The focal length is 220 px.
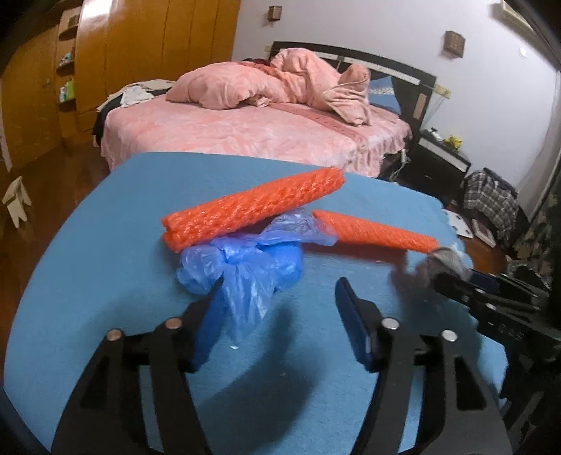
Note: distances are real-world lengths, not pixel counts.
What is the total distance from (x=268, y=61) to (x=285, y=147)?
1441 millimetres

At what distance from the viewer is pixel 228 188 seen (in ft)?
0.864

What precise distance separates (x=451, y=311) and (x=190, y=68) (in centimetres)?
339.7

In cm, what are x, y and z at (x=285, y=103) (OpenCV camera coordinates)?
(2.0, -66.1, 98.8)

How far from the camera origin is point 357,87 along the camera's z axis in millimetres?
801

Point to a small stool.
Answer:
(16, 200)

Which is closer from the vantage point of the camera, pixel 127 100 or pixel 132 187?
pixel 132 187

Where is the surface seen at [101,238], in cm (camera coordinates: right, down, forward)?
(-19.4, 1.0, 17.2)

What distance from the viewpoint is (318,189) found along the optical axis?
193 millimetres

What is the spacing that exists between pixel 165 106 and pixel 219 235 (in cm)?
95.6

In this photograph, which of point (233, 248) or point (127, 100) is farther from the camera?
point (127, 100)

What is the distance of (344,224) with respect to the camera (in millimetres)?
198

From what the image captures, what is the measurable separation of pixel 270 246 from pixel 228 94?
0.766 metres

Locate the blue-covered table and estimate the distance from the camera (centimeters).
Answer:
(105, 245), 16.8 centimeters

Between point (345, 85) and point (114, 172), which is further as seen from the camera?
point (345, 85)

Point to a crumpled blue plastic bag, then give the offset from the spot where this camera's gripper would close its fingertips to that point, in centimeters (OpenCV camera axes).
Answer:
(242, 263), offset (-2.7, -1.2, 1.4)

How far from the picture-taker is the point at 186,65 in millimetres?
2076

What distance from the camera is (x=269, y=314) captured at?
153 mm

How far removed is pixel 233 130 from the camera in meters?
0.557

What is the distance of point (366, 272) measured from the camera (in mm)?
194
